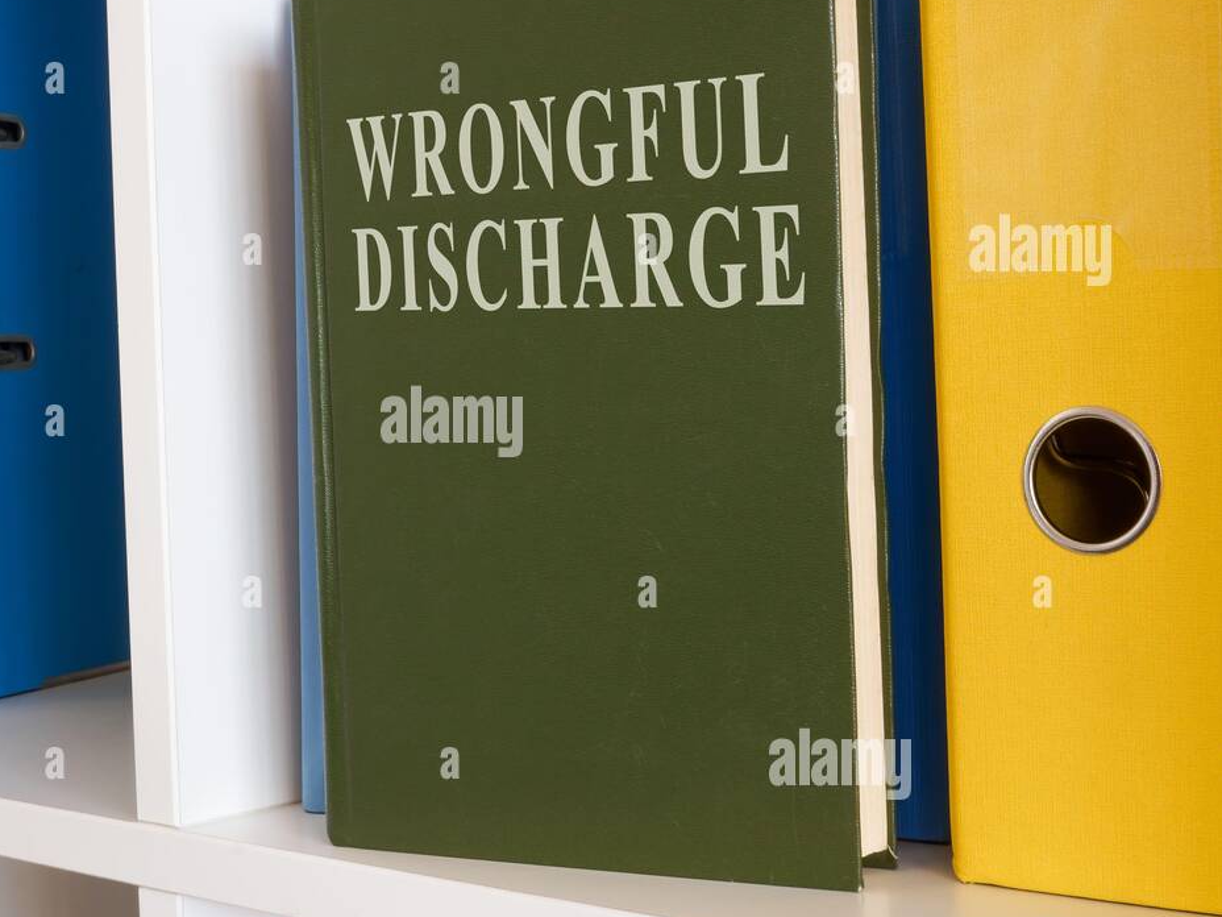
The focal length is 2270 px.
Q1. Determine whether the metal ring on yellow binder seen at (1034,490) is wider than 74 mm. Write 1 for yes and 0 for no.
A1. 0

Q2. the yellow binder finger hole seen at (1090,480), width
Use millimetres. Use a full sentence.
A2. The real-world width of the yellow binder finger hole seen at (1090,480) is close to 31 mm.

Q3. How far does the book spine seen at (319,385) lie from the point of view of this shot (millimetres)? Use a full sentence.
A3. The range from the camera to the book spine seen at (319,385) is 567 mm.

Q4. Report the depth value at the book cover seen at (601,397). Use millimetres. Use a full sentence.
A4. From the lens, the book cover seen at (601,397) is about 531 mm away.

